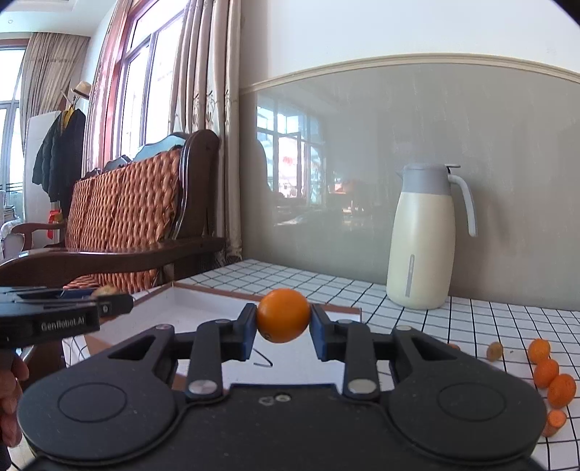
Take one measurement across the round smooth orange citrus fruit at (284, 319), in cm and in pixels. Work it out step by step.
Real span ≈ 2.7 cm
Edge pixels: (284, 288), (284, 343)
Apparent span = 343 - 288 = 55 px
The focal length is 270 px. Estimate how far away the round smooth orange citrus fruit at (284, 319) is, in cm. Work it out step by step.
Distance = focal length · real span / apparent span = 270 · 2.7 / 55 = 13.3 cm
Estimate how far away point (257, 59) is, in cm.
76.1
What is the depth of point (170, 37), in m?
1.177
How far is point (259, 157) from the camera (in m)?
0.790
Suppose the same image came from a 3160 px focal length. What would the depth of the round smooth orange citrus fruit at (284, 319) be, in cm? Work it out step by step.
Distance = focal length · real span / apparent span = 3160 · 2.7 / 55 = 155.1 cm
